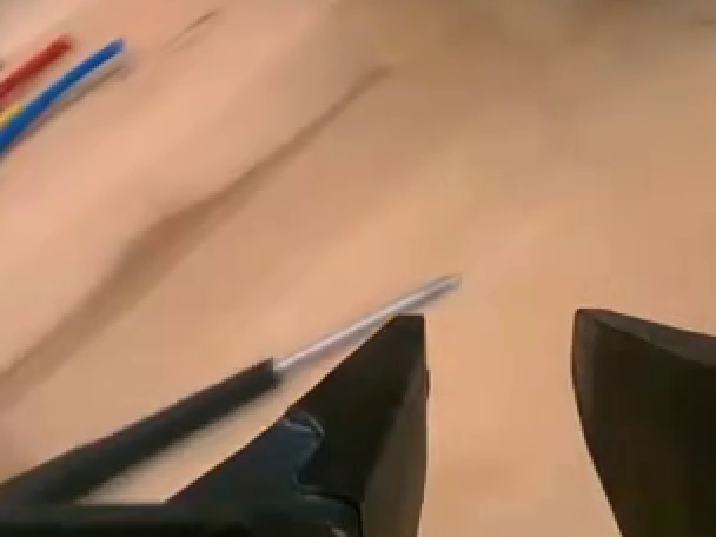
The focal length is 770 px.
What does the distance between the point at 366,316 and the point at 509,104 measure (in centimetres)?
9.4

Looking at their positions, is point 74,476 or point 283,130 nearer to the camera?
point 74,476

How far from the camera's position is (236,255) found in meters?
0.26

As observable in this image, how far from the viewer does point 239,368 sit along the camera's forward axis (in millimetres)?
239

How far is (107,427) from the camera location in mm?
238

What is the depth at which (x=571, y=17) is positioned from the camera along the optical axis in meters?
0.28

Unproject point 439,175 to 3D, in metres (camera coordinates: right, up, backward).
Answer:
(0.028, 0.032, -0.259)

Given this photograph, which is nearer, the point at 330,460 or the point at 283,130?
the point at 330,460

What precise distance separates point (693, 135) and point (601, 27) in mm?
59

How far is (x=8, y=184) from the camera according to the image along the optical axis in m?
0.29

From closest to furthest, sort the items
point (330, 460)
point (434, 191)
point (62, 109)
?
point (330, 460)
point (434, 191)
point (62, 109)

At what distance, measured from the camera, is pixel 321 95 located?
0.934 ft

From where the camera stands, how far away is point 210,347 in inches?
9.63

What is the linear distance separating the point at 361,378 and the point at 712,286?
0.578 feet

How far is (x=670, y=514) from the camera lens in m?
0.07

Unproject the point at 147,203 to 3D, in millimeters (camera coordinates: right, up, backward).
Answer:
(-73, 23, -275)

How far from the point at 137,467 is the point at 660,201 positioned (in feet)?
0.59

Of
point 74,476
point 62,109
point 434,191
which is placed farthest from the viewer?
point 62,109

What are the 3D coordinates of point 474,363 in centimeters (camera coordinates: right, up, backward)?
(3.5, -2.8, -22.6)

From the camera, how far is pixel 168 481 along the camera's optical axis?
227 millimetres

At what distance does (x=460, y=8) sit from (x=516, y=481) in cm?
18.2

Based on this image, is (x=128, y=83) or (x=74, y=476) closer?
(x=74, y=476)

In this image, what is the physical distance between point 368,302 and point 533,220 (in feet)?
0.20
